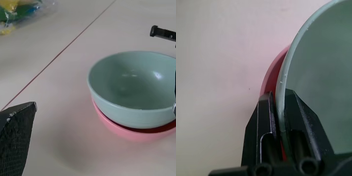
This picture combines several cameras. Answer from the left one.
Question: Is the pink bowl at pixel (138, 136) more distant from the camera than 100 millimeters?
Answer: yes

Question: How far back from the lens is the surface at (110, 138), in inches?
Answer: approximately 10.1 inches

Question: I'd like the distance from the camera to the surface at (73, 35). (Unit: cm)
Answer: approximately 44.4 centimeters

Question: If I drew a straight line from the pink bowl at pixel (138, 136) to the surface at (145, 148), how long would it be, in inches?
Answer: approximately 1.0 inches

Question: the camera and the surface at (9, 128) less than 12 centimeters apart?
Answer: yes

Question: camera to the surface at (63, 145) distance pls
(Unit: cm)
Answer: approximately 25.3 centimeters

